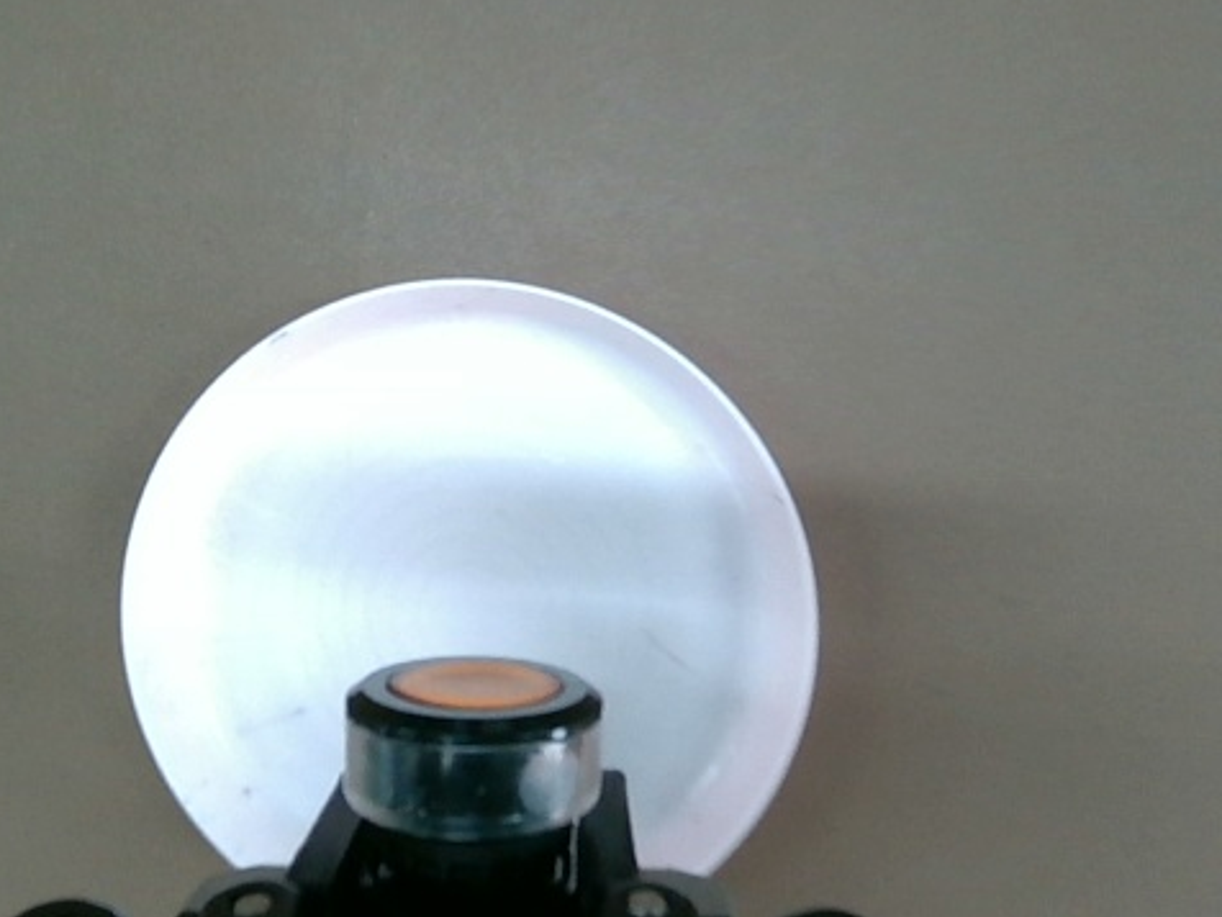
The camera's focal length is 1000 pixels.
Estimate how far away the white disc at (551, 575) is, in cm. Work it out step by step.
Actual size: about 18.3 cm
Edge pixels: (125, 568), (813, 580)
Size in pixels = sqrt((813 - 125)^2 + (580 - 568)^2) = 688 px
Depth = focal length * actual size / size in pixels = 1000 * 18.3 / 688 = 26.6 cm
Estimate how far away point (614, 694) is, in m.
0.276
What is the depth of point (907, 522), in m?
0.272
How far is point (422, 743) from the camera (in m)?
0.133
